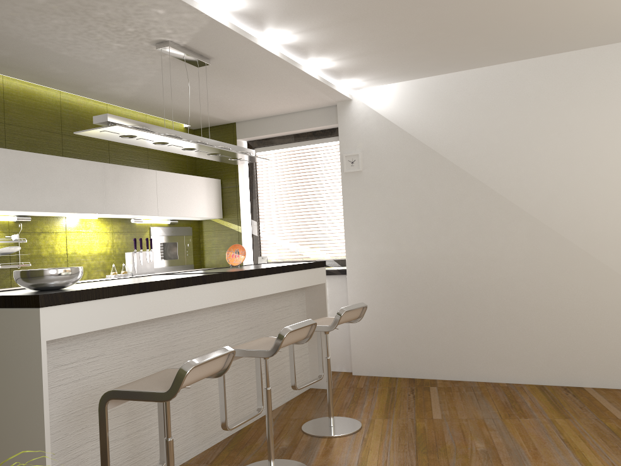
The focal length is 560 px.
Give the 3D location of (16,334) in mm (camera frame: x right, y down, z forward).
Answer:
(-1260, 433, 2399)

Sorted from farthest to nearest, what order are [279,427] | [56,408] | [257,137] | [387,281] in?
1. [257,137]
2. [387,281]
3. [279,427]
4. [56,408]

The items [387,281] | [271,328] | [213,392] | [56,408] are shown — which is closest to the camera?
[56,408]

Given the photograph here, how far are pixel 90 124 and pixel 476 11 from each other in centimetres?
337

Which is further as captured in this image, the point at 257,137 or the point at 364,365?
the point at 257,137

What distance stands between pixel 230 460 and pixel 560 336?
2.89 m

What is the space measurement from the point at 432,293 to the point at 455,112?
5.41 feet

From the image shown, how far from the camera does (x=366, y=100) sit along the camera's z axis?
5.36 metres

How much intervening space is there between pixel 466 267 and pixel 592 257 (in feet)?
3.30

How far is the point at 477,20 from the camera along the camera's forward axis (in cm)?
383

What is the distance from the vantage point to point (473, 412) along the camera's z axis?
4.07 m

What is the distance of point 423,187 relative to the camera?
16.8 ft

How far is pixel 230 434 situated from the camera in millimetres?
3874

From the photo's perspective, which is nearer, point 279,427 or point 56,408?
point 56,408

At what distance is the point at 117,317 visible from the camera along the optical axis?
8.92 feet

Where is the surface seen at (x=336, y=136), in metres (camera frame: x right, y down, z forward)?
(0.27, -1.00, 5.81)

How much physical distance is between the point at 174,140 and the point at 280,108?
2.27 m

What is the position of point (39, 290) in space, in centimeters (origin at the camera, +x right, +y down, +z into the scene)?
(-130, 27, 269)

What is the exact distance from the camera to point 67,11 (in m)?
3.13

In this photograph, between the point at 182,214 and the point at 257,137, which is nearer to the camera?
the point at 182,214

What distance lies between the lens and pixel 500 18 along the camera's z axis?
3.82 m

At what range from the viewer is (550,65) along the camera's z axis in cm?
467

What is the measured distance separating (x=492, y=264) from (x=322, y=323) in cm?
186
